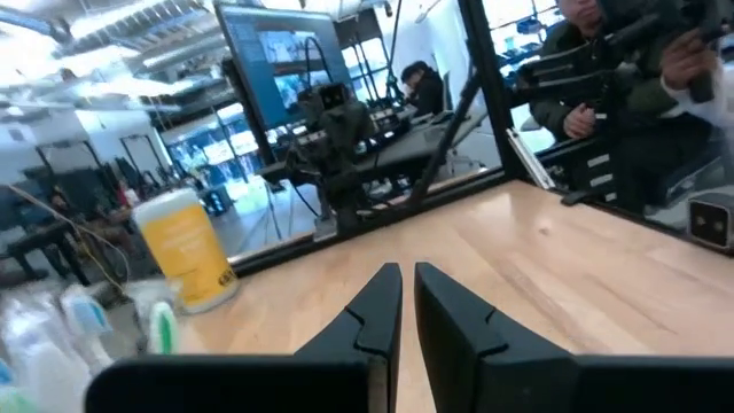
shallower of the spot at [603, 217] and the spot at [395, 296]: the spot at [395, 296]
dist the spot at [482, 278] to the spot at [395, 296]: 409mm
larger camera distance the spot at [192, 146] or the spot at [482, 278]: the spot at [192, 146]
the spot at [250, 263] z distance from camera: 794mm
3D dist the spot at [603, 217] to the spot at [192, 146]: 5552mm
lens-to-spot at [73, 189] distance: 4303mm
